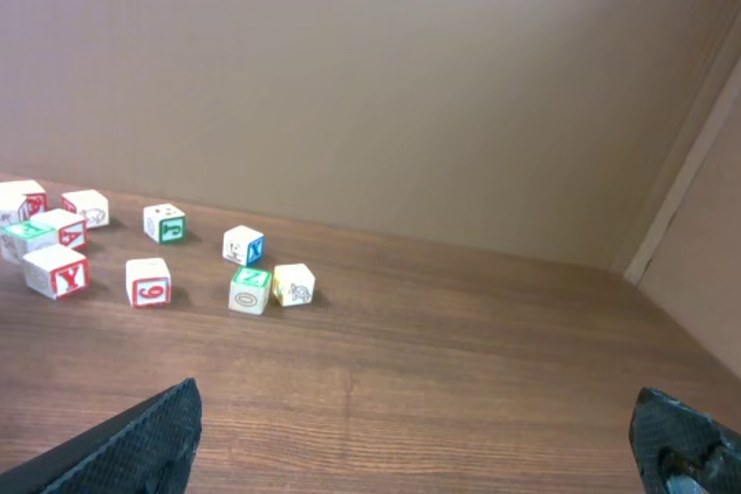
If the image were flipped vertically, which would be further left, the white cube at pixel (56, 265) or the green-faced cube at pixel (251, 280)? the white cube
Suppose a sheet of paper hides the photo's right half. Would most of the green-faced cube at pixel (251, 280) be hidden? no
